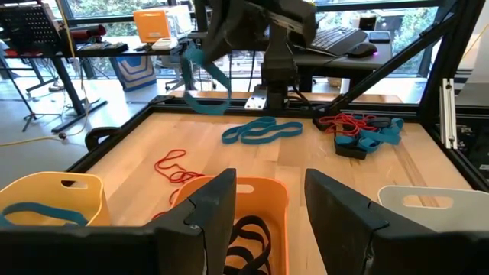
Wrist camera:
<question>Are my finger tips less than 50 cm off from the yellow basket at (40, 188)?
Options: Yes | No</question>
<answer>Yes</answer>
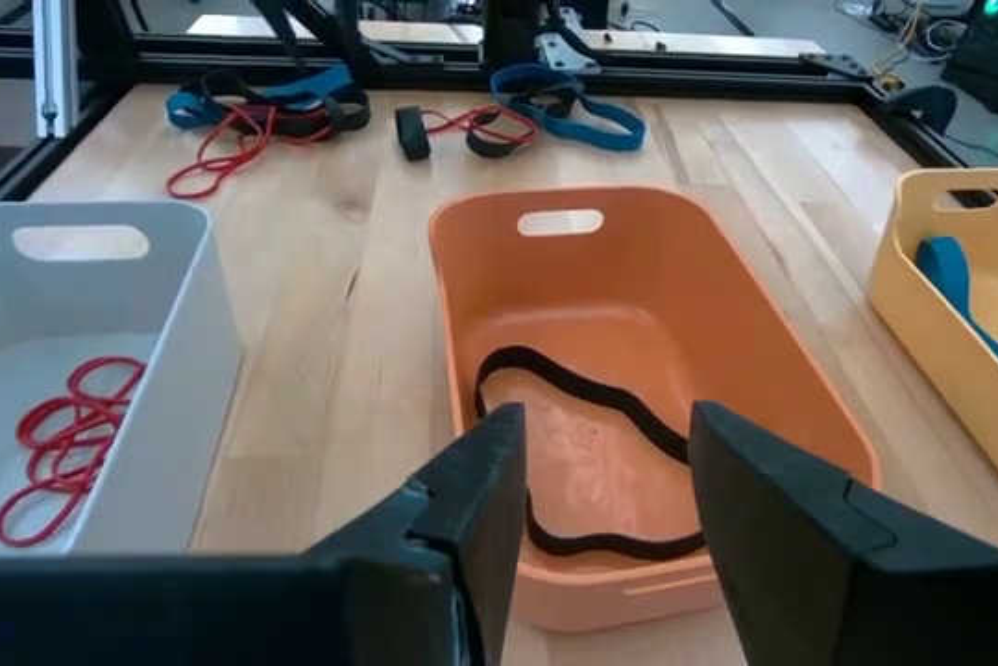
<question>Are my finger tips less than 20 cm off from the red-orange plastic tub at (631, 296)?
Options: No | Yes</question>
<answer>No</answer>
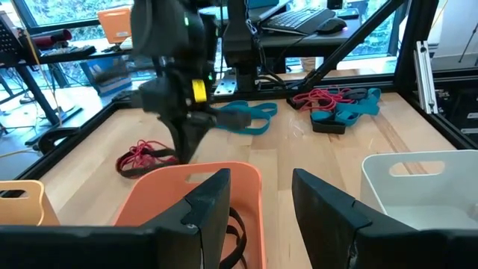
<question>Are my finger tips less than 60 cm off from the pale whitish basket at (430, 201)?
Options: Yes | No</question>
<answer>Yes</answer>
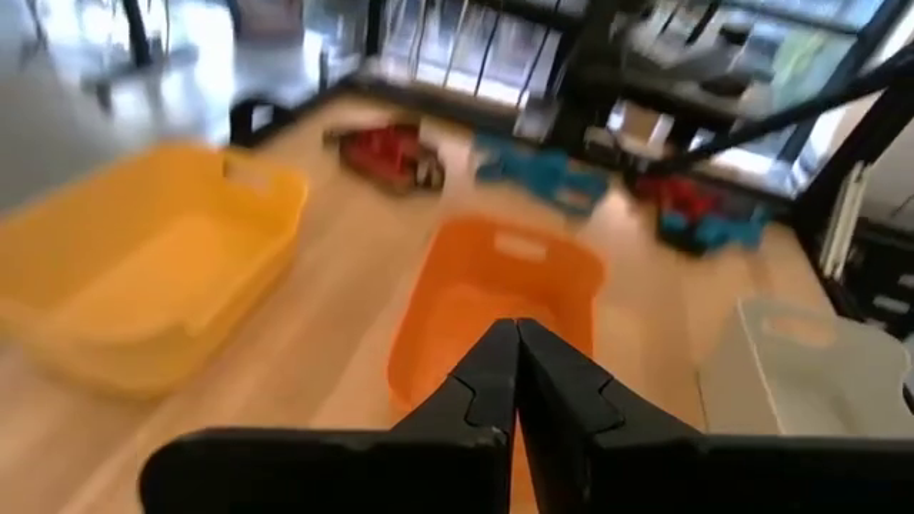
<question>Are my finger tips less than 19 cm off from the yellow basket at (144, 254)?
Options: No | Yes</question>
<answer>No</answer>
